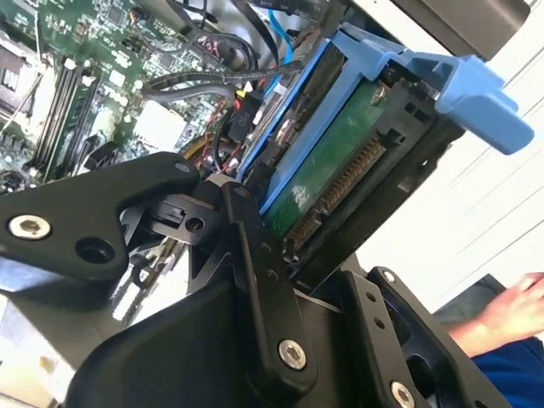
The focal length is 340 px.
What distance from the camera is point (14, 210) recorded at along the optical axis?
0.07 meters

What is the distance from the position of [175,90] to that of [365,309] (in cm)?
14.0

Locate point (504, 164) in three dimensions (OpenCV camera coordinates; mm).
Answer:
(260, -42, 371)

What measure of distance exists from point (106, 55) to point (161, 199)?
0.30 meters

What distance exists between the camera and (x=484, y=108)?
72 millimetres

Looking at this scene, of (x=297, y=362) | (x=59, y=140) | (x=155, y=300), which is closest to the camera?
(x=297, y=362)

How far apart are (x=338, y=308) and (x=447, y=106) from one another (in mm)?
63

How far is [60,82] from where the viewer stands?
0.34 metres

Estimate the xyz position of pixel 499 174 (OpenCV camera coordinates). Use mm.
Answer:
(259, -31, 377)

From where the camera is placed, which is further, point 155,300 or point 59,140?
point 59,140

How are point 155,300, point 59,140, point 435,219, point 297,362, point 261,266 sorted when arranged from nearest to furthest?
point 297,362 → point 261,266 → point 155,300 → point 59,140 → point 435,219

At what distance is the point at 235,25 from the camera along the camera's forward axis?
312 mm

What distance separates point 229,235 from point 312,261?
29 millimetres

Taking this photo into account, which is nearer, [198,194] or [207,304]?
[207,304]

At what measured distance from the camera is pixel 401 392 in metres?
0.07

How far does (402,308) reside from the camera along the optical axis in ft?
0.35

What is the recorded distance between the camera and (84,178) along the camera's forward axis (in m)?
0.08

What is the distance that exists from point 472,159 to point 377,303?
0.34 m

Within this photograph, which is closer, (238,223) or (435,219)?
(238,223)

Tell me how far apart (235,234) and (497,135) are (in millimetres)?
69

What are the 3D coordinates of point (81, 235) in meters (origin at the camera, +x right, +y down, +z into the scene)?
(-0.039, 0.007, 0.068)

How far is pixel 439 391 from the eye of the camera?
87 mm

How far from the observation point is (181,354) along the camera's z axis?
6.2 centimetres
